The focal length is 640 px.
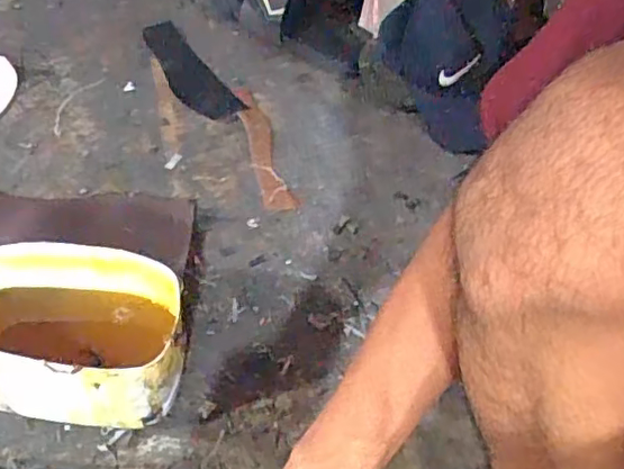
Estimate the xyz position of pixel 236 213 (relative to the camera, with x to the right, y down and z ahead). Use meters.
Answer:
(-0.095, -0.027, 0.785)

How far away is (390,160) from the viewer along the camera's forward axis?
2.890 ft

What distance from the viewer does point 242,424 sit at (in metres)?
0.618

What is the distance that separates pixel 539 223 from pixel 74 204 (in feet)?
2.159

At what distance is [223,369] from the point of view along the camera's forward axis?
0.654 m

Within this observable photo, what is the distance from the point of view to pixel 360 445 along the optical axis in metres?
0.407

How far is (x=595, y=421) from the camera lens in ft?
0.911

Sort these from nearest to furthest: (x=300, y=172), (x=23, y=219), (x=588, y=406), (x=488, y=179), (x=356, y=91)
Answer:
1. (x=488, y=179)
2. (x=588, y=406)
3. (x=23, y=219)
4. (x=300, y=172)
5. (x=356, y=91)

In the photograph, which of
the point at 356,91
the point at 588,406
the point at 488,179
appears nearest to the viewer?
the point at 488,179

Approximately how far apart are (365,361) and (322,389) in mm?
234

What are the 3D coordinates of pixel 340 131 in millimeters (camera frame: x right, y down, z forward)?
(38, -149, 918)

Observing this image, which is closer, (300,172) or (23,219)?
(23,219)

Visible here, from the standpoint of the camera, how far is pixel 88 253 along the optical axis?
22.52 inches

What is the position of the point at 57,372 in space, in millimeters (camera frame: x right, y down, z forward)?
(-202, 110, 493)

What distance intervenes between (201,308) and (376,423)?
32.3 centimetres

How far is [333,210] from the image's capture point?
2.651ft

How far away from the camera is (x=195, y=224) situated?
763mm

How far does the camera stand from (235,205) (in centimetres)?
79.3

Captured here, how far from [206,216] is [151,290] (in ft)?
0.670

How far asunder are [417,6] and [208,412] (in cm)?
63.9

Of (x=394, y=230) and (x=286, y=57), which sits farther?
(x=286, y=57)

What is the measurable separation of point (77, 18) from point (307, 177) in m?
0.505
